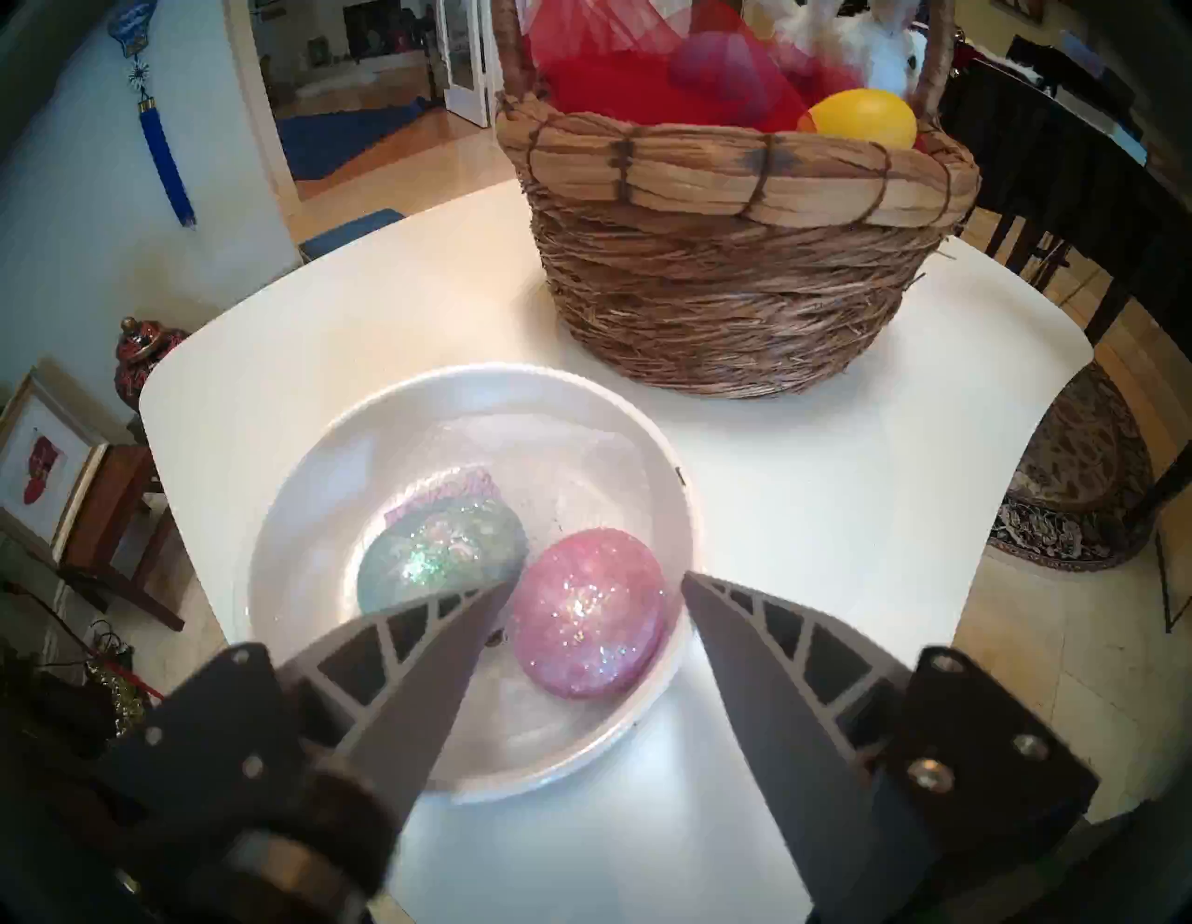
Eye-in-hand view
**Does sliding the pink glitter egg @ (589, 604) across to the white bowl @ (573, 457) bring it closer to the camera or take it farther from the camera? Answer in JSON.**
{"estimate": "farther"}

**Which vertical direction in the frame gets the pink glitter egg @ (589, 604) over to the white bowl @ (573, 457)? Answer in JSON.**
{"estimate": "up"}

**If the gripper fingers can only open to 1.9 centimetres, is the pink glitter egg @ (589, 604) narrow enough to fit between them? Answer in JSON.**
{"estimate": false}

